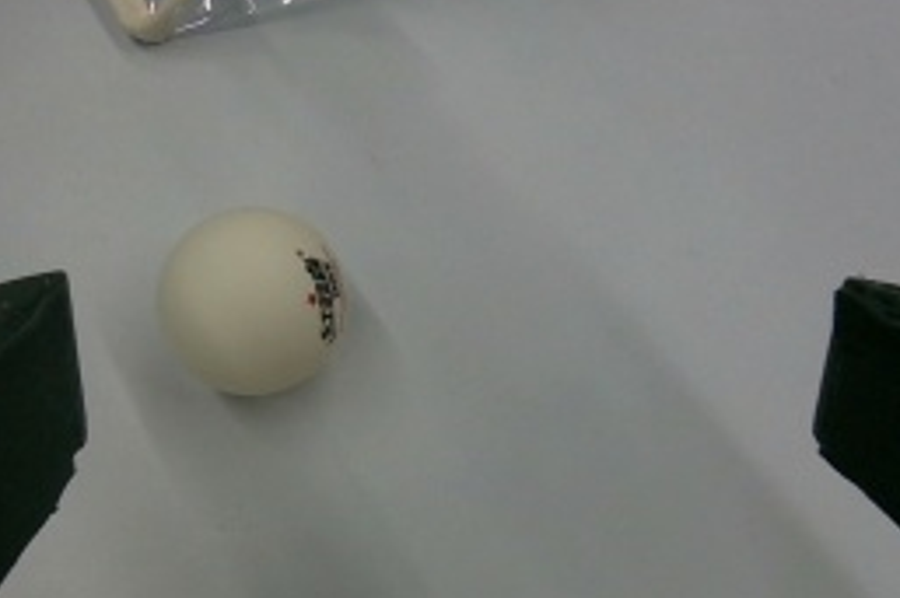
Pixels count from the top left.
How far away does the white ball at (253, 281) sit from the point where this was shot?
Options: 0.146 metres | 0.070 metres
0.146 metres
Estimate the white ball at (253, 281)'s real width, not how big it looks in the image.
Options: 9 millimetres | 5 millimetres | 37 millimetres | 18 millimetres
37 millimetres
